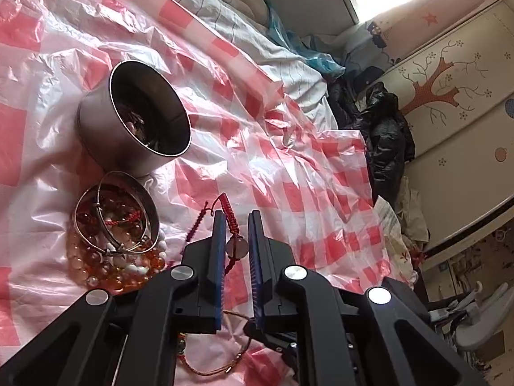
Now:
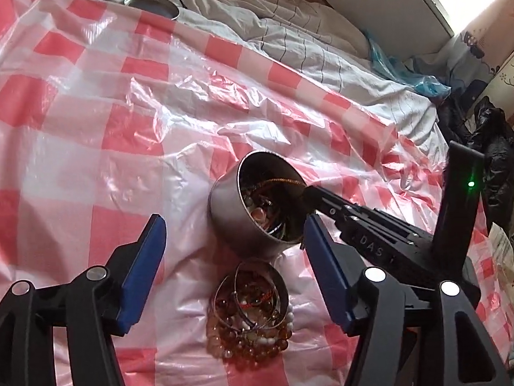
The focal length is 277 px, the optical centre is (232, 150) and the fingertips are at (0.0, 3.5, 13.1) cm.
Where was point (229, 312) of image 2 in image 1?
[91, 228]
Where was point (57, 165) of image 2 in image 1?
out of view
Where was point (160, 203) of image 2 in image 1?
[26, 96]
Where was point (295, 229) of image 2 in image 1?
[166, 148]
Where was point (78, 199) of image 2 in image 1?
out of view
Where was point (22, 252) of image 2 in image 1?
out of view
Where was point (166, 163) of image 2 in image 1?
[40, 58]
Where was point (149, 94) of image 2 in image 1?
out of view
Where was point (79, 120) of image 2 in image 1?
out of view
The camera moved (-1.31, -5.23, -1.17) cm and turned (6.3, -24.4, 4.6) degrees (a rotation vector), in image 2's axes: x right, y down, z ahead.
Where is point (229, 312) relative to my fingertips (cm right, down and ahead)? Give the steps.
In image 1: (91, 228)
Lens distortion: too large to triangulate
Depth by eye ≈ 19.9 cm
Right of the camera ≈ -0.3 cm
Down from the camera ≈ 13.3 cm
Offset = (right, down, depth) - fingertips = (-0.3, 13.3, 19.9) - (0.0, 3.5, 13.1) = (-0.3, 9.8, 6.8) cm
Between the fingers? no
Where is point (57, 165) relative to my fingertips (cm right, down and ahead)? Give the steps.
In image 1: out of view, so can't triangulate
Depth by eye ≈ 18.1 cm
Right of the camera ≈ -13.4 cm
Down from the camera ≈ 1.2 cm
Offset = (right, down, depth) - fingertips = (-13.4, 1.2, 18.1) - (0.0, 3.5, 13.1) = (-13.4, -2.3, 5.0) cm
Between the fingers? no
